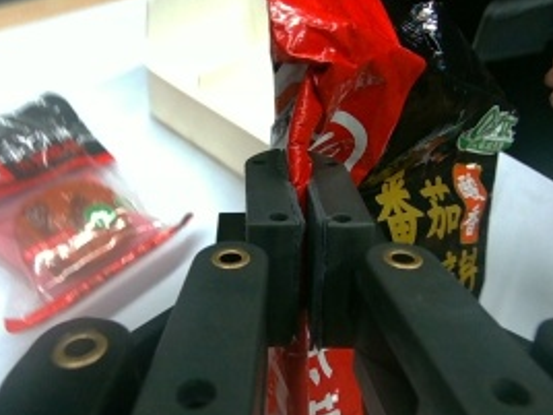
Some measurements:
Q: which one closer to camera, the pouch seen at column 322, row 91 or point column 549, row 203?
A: The pouch seen at column 322, row 91.
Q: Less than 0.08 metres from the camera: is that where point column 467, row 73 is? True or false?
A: False.
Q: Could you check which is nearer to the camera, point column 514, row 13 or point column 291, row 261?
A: Point column 291, row 261.
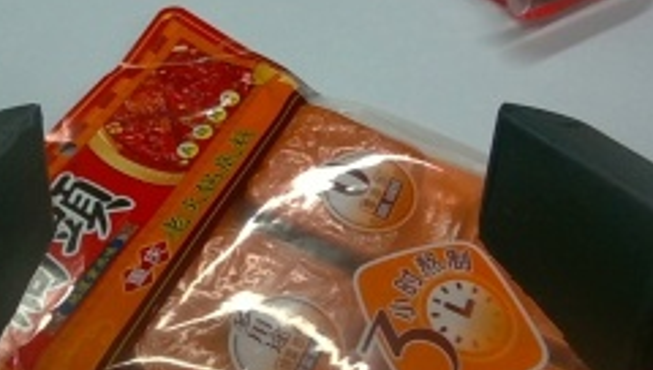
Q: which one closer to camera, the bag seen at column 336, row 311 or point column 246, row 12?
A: The bag seen at column 336, row 311.
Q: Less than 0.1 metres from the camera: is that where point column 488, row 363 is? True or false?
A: False.
